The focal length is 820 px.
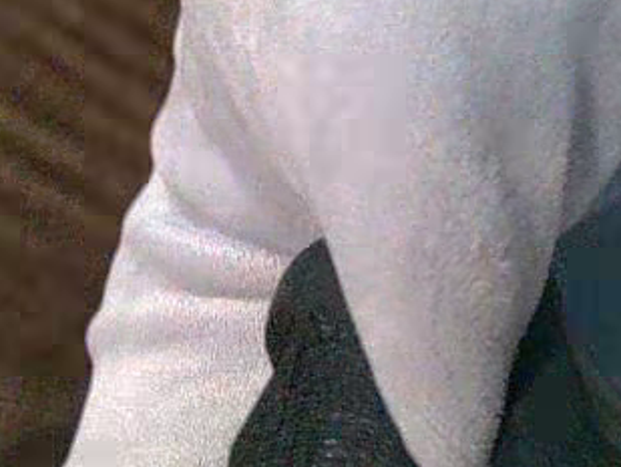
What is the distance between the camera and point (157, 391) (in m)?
0.127

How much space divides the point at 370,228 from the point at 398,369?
11 millimetres

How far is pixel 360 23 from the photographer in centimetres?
6.2

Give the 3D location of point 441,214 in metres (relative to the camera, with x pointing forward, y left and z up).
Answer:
(0.061, -0.010, 0.001)

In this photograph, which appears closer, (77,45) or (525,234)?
(525,234)

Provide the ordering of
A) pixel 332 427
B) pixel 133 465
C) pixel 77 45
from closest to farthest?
pixel 332 427
pixel 133 465
pixel 77 45

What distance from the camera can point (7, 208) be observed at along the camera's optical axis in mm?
530

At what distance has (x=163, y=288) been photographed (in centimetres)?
14.1

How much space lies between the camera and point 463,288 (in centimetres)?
6.1

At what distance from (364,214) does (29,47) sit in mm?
483

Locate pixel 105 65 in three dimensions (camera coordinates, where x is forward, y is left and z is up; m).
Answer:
(0.514, 0.128, 0.105)

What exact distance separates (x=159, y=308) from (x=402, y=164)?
0.289 feet

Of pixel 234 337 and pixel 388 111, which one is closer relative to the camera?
pixel 388 111

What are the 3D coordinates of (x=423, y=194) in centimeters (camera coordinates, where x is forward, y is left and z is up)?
(6.0, -0.8, 0.3)

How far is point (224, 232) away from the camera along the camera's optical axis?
124 millimetres

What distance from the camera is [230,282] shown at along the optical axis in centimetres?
12.4

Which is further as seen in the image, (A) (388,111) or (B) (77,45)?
(B) (77,45)

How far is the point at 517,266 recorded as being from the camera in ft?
0.205

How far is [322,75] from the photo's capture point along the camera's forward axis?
0.064 metres

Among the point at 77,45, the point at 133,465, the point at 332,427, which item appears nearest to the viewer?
the point at 332,427
